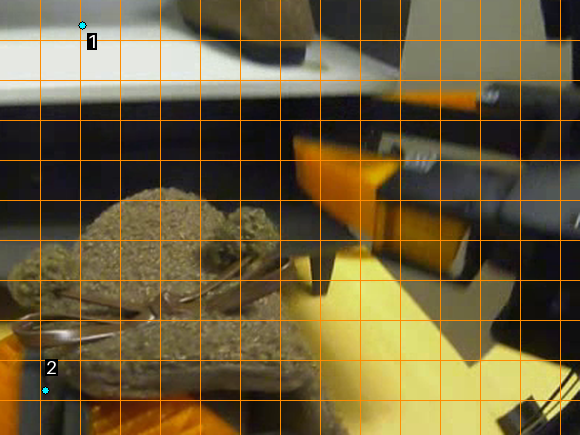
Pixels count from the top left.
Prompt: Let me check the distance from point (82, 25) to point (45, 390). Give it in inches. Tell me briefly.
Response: The Euclidean distance from point (82, 25) to point (45, 390) measures 21.2 in.

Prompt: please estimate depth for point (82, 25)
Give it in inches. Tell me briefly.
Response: In camera coordinates, point (82, 25) has a depth of 19.1 in.

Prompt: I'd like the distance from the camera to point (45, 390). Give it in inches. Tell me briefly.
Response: The range from the camera to point (45, 390) is 3.7 in.

